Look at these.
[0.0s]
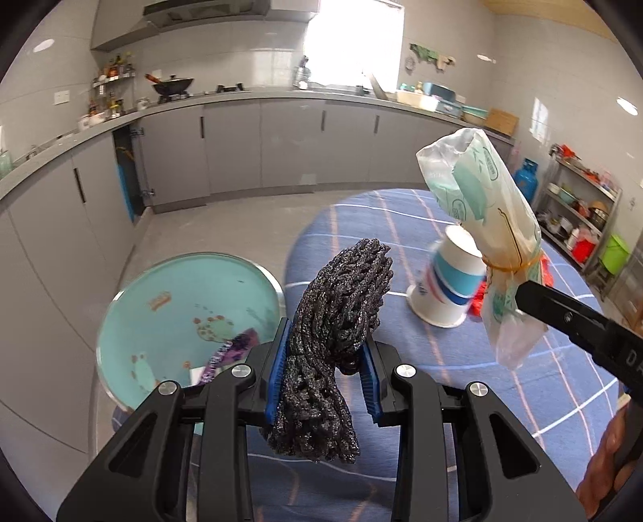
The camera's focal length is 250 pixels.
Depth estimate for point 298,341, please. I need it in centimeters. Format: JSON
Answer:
{"answer_cm": 10}
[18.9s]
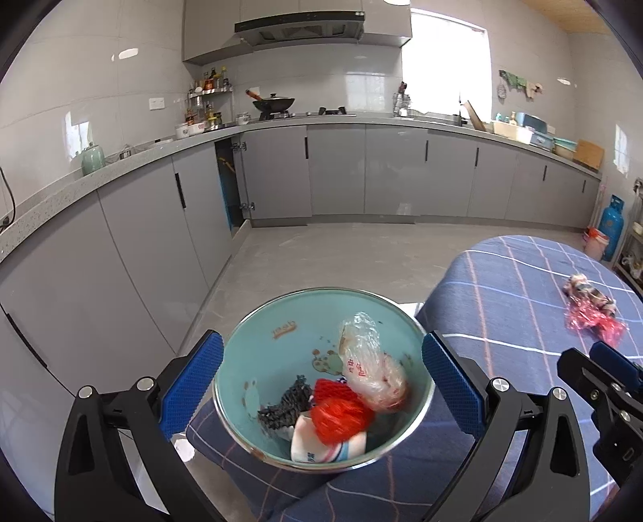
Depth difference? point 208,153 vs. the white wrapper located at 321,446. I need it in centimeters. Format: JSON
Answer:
{"answer_cm": 80}
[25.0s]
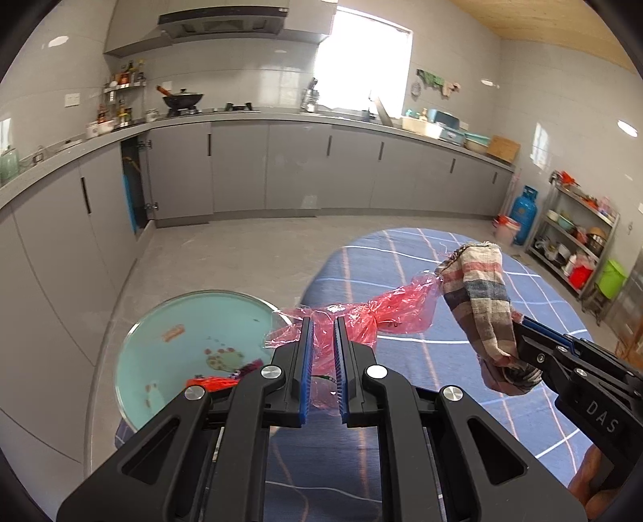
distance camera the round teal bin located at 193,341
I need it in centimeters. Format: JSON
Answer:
{"answer_cm": 34}
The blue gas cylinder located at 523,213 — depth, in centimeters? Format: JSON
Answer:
{"answer_cm": 201}
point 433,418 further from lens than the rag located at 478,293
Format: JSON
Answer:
{"answer": false}
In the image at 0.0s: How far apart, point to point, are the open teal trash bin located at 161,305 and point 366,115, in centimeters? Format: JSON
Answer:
{"answer_cm": 182}
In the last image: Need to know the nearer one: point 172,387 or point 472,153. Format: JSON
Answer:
{"answer": "point 172,387"}
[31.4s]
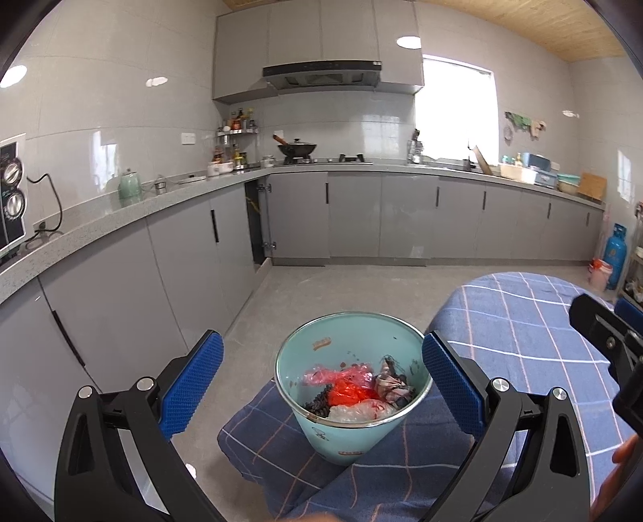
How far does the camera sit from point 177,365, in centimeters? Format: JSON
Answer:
{"answer_cm": 7}
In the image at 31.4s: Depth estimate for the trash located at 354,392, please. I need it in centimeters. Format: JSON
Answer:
{"answer_cm": 35}
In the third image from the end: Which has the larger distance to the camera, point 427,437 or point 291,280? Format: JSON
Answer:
{"answer": "point 291,280"}
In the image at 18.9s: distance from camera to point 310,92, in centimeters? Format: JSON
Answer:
{"answer_cm": 173}
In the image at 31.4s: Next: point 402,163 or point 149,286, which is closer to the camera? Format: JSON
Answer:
{"answer": "point 149,286"}
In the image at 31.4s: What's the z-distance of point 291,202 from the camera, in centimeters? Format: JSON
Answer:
{"answer_cm": 177}
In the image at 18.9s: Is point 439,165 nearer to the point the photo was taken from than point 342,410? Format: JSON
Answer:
{"answer": false}
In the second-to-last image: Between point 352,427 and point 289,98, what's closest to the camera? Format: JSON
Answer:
{"answer": "point 352,427"}
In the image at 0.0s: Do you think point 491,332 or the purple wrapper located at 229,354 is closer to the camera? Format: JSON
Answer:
{"answer": "point 491,332"}
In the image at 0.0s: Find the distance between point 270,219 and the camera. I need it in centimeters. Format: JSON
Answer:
{"answer_cm": 154}
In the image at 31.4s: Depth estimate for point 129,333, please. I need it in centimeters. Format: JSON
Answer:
{"answer_cm": 52}
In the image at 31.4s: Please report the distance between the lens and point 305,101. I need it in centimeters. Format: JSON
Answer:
{"answer_cm": 193}
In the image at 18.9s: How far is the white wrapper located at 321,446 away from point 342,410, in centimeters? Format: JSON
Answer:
{"answer_cm": 6}
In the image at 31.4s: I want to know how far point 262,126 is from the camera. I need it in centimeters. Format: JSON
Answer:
{"answer_cm": 205}
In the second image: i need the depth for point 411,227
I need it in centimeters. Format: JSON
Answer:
{"answer_cm": 176}
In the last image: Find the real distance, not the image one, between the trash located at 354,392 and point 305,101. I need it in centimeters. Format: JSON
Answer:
{"answer_cm": 233}
